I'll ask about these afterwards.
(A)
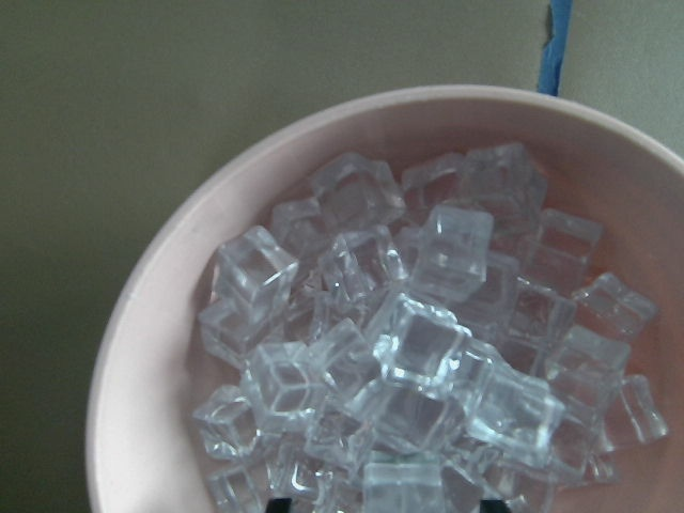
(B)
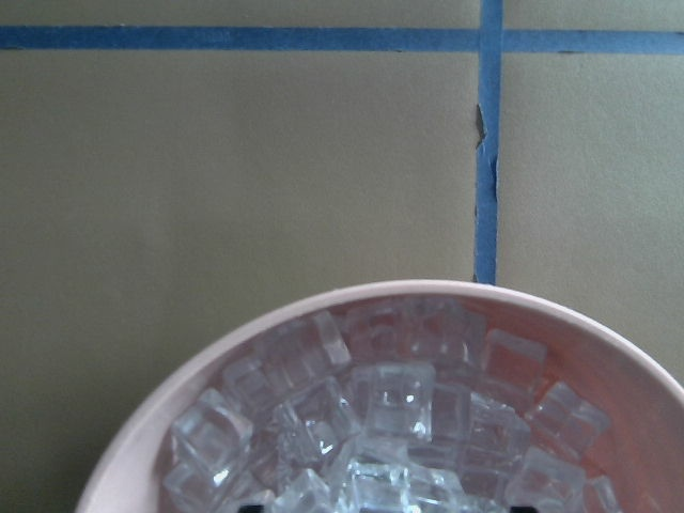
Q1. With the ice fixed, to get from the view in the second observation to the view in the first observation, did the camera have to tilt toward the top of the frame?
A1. no

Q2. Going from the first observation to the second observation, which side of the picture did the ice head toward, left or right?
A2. right

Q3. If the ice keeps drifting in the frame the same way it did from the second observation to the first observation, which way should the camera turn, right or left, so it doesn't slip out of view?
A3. left

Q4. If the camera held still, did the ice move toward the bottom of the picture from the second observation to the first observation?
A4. no

